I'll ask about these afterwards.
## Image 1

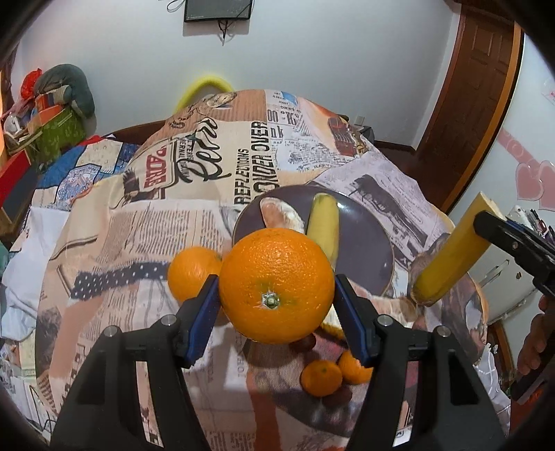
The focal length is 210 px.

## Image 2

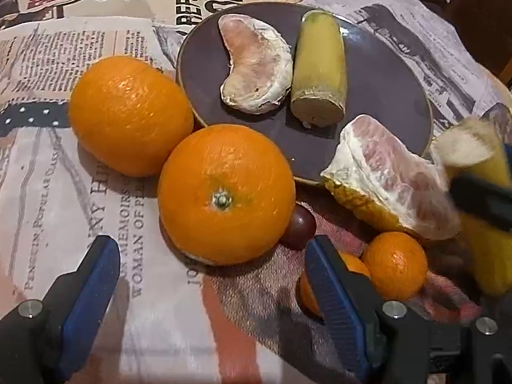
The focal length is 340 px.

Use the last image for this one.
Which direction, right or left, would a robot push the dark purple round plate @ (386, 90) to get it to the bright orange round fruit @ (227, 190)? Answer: left
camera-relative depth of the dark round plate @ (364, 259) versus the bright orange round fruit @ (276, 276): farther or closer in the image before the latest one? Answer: farther
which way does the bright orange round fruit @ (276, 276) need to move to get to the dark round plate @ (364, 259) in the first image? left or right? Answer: right
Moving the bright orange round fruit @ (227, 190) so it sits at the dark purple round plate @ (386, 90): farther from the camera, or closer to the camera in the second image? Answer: farther
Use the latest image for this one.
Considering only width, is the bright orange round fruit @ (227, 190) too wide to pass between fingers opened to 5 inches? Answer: no
